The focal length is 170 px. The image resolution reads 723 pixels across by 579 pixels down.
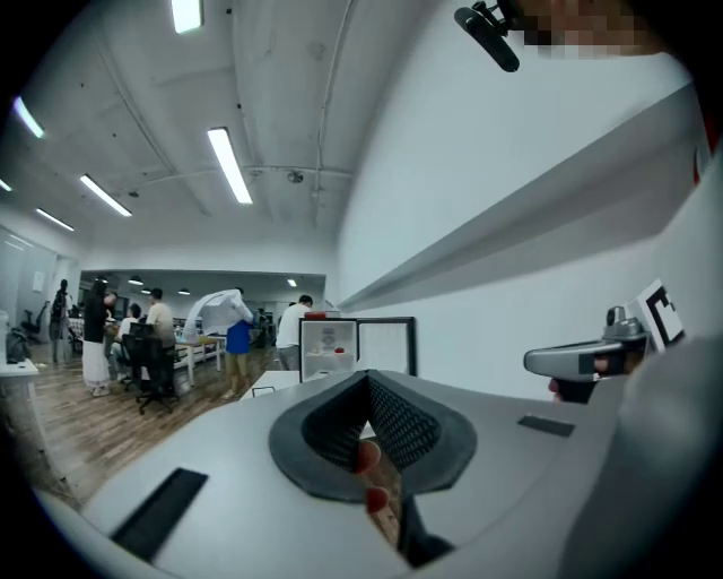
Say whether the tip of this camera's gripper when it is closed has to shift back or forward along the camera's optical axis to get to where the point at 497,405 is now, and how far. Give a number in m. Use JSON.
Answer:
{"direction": "back", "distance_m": 0.054}

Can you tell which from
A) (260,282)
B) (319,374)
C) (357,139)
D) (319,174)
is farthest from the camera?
(260,282)

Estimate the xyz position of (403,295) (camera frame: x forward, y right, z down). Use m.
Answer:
(1.070, 0.255, 0.048)

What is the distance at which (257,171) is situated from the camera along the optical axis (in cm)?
179.3

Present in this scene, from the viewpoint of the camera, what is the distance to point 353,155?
67.52 inches

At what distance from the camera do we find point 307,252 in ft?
10.83

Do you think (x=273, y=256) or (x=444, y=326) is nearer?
(x=444, y=326)

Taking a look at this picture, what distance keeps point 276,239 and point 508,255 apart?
363.3 centimetres

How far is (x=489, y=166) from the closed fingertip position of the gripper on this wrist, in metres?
0.53

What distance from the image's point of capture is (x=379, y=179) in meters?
1.11

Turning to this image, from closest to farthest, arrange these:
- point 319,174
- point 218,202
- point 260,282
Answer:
point 319,174
point 218,202
point 260,282

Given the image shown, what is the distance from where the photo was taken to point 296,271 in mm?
3190

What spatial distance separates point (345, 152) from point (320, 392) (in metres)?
2.28

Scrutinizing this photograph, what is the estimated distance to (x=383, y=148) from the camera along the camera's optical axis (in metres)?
1.02

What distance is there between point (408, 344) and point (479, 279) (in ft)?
1.69

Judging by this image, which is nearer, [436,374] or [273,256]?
[436,374]

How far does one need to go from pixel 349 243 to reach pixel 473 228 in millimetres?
1702

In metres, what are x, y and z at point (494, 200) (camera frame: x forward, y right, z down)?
(0.329, 0.317, -0.213)

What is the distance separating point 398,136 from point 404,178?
1.153 ft

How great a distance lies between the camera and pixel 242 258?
2931 mm

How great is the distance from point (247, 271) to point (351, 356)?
9.303ft

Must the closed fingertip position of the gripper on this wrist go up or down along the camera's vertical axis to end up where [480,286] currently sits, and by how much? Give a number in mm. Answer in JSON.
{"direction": "up", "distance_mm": 59}

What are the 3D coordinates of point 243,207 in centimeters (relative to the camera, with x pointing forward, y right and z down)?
(268.3, -229.5, -154.1)

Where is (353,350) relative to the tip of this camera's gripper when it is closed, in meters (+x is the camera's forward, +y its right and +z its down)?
(1.118, -0.089, 0.408)

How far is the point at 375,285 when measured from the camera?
4.244 ft

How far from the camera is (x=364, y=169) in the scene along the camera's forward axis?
149.8 cm
